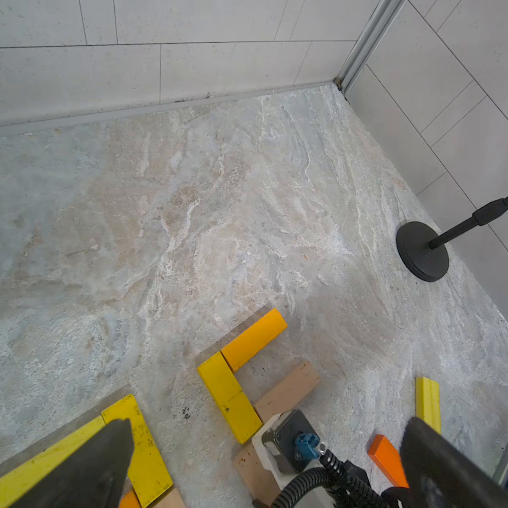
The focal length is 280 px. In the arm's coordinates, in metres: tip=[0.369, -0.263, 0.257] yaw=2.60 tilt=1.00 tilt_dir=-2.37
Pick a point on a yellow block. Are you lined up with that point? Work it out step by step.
Yellow block: pixel (214, 371)
Spot straight below the gripper: (182, 425)
Error right in the image ≈ 0.027 m
Error up in the image ≈ 0.050 m
Image right, in the arm's axes = (cos(yaw), sin(yaw)) = (cos(2.60), sin(2.60)) = (-0.857, 0.516)
Image up, in the arm's axes = (-sin(yaw), cos(yaw)) = (-0.516, -0.857)
Move = error right * image right + error up * image up = 0.027 * (-0.857, 0.516) + 0.050 * (-0.516, -0.857) = (-0.049, -0.029) m
Goal = tip + move = (0.369, -0.263) + (-0.049, -0.029) = (0.320, -0.292) m
Length of the move = sqrt((-0.049)^2 + (-0.029)^2) = 0.057 m
Lined up (within 0.02 m)? 0.057 >= 0.02, so no
